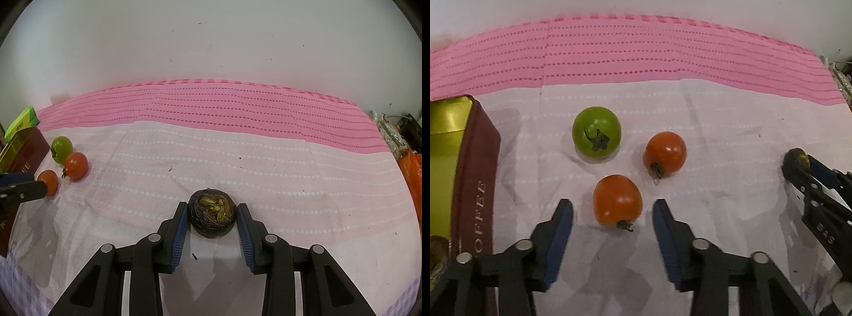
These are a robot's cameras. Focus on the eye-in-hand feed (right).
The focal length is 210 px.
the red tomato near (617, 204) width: 3.2 centimetres
